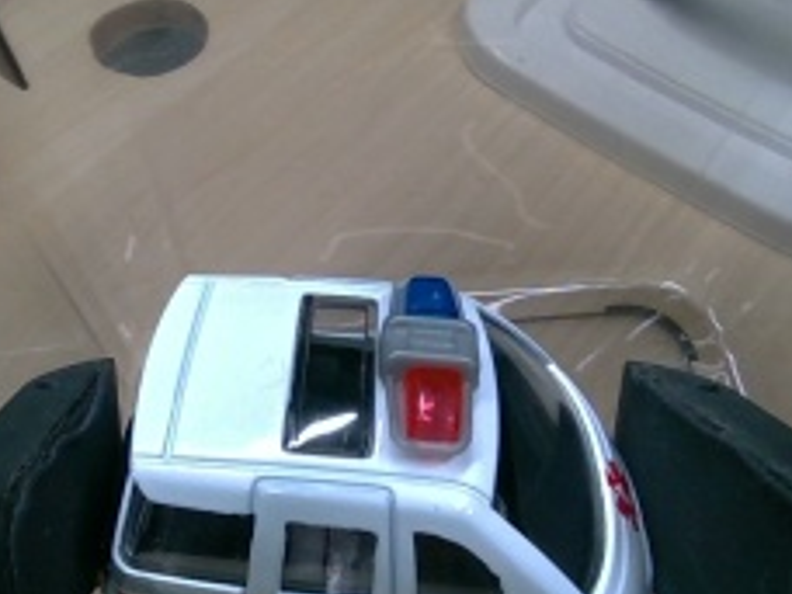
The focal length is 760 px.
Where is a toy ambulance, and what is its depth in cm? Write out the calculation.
Pixel: (380, 550)
Endpoints: (130, 473), (641, 525)
Apparent span = √((641 - 130)² + (525 - 473)²) = 514 px
Actual span ≈ 5.8 cm
Distance from the camera = focal length · actual span / apparent span = 760 · 5.8 / 514 = 8.6 cm
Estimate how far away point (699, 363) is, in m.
0.249
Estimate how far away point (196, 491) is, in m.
0.081
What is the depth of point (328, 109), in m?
0.302
